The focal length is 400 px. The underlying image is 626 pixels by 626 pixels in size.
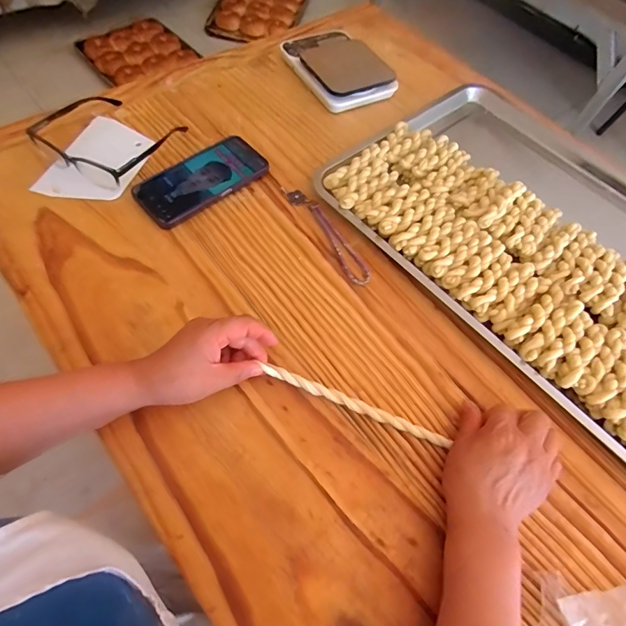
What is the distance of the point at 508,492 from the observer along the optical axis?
1.058ft

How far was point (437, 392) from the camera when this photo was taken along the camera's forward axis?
1.321ft

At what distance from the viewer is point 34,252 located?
0.431 meters

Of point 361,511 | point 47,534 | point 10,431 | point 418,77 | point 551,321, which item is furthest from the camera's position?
point 418,77

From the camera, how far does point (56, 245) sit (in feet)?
1.448

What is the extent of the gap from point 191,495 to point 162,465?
1.43 inches

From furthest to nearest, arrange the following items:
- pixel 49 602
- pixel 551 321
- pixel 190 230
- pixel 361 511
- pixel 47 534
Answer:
pixel 190 230, pixel 551 321, pixel 361 511, pixel 47 534, pixel 49 602

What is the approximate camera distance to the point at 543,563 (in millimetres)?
336

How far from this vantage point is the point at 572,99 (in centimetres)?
165.8

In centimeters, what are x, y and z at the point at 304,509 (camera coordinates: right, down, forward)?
(-0.7, 16.9, 34.0)

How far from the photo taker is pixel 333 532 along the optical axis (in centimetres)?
33.5

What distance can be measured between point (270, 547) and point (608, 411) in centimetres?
34.2

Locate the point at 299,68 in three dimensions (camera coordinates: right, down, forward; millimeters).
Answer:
(-21, -373, 604)

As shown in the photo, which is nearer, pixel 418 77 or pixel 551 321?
pixel 551 321

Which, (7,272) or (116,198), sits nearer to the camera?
(7,272)

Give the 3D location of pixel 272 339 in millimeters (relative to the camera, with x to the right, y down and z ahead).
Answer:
(-38, 25, 372)

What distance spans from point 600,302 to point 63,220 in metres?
0.617

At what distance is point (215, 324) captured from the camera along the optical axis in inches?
13.57

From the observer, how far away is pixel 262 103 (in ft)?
1.906

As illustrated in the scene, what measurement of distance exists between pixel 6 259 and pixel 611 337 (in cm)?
64.8

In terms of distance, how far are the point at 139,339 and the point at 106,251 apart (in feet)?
0.400

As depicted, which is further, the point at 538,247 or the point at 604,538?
the point at 538,247

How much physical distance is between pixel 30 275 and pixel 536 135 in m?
0.715
